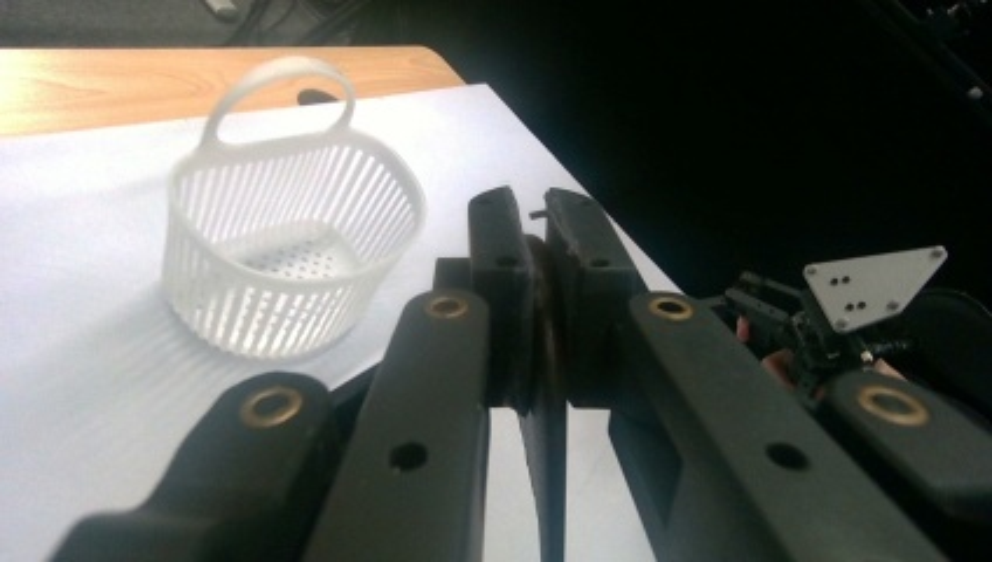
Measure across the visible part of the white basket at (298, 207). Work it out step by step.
True size: about 15.0 cm
Edges: (201, 336), (350, 121)
Size in the image = sqrt((350 - 201)^2 + (336 - 121)^2) = 262 px
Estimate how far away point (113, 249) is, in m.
0.29
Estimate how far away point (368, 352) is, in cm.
34.1
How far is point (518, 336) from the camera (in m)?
0.09
